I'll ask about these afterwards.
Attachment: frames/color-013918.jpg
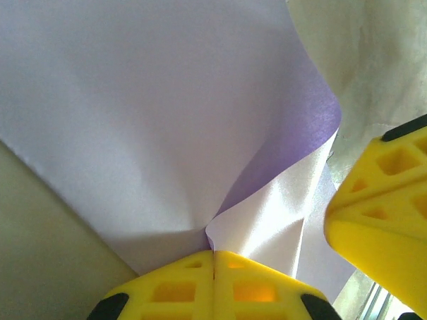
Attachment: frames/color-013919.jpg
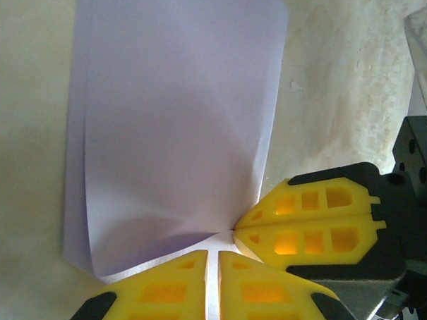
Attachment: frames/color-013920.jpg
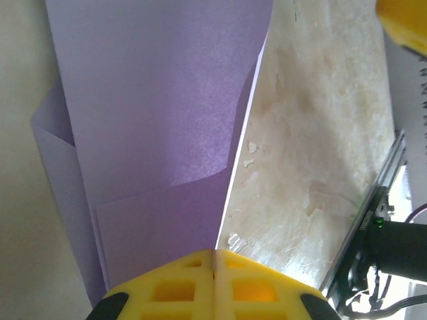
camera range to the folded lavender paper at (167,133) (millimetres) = 118
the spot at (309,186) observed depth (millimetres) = 227
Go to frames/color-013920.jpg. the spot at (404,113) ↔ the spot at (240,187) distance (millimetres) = 524
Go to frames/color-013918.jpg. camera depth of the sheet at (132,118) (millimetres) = 70
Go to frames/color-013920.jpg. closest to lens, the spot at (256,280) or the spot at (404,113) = spot at (256,280)
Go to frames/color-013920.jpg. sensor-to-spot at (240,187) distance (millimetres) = 159
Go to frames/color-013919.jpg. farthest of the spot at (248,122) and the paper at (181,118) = spot at (248,122)
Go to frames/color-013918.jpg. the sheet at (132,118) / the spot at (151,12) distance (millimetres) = 27
